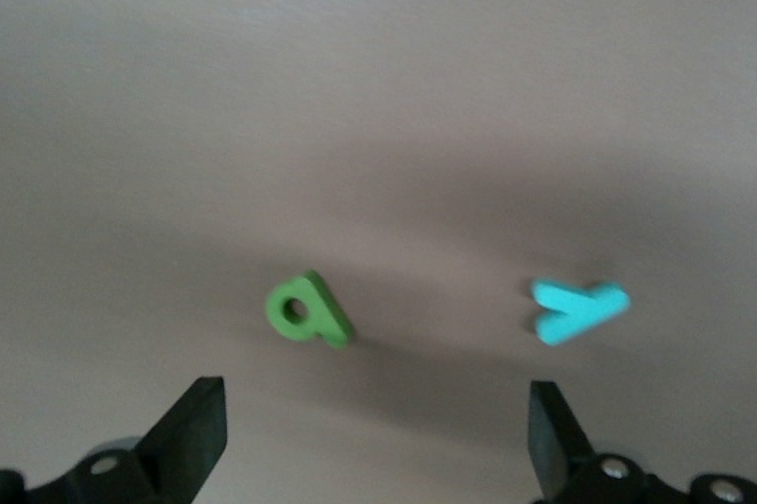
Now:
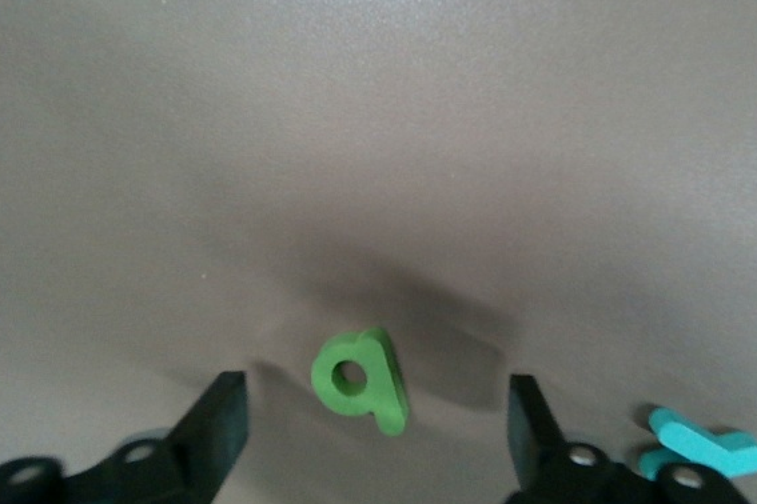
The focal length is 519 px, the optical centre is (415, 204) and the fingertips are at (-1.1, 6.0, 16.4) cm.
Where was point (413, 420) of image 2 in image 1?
[354, 333]
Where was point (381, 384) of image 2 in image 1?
[319, 311]
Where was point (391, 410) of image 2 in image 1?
[334, 329]
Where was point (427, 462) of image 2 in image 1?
[376, 363]
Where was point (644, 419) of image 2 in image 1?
[527, 291]
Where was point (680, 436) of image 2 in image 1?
[556, 297]
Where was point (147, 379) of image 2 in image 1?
[139, 334]
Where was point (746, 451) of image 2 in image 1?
[610, 297]
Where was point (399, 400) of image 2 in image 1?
[338, 321]
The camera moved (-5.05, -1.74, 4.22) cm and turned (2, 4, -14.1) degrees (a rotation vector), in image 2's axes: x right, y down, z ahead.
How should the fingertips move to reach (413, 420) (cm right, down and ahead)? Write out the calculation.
Same point in image 1: (354, 333)
Lens distortion: small
With the camera's turn undone = (354, 333) rotated by (-2, -4, 14.1) degrees = (284, 330)
Disparity in x = 284 - 413 = -129 px
Pixels from centre = 284 - 415 = -131 px
Depth = (focal length * move right - pixels from centre * move ahead) / disparity = (519 * (-5.05) - (-131) * 4.22) / (-129) = (-2620.95 - (-552.82)) / (-129) = -2068.13 / (-129) = 16.0 cm
Right of the camera = (x - centre x) * depth / focal length = (413 - 415) * 16.0 / 519 = -0.1 cm
Down from the camera = (y - centre y) * depth / focal length = (420 - 204) * 16.0 / 519 = 6.7 cm
Offset = (right, down, depth) - fingertips = (-0.1, 6.7, 16.0) - (-1.1, 6.0, 16.4) = (1.0, 0.7, -0.4) cm
Between the fingers? yes
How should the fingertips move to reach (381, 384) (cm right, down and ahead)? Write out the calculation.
Same point in image 1: (319, 311)
Lens distortion: small
With the camera's turn undone = (319, 311) rotated by (-2, -4, 14.1) degrees = (254, 300)
Disparity in x = 254 - 381 = -127 px
Pixels from centre = 254 - 415 = -161 px
Depth = (focal length * move right - pixels from centre * move ahead) / disparity = (519 * (-5.05) - (-161) * 4.22) / (-127) = (-2620.95 - (-679.42)) / (-127) = -1941.53 / (-127) = 15.3 cm
Right of the camera = (x - centre x) * depth / focal length = (381 - 415) * 15.3 / 519 = -1.0 cm
Down from the camera = (y - centre y) * depth / focal length = (384 - 204) * 15.3 / 519 = 5.3 cm
Offset = (right, down, depth) - fingertips = (-1.0, 5.3, 15.3) - (-1.1, 6.0, 16.4) = (0.1, -0.7, -1.1) cm
Between the fingers? yes
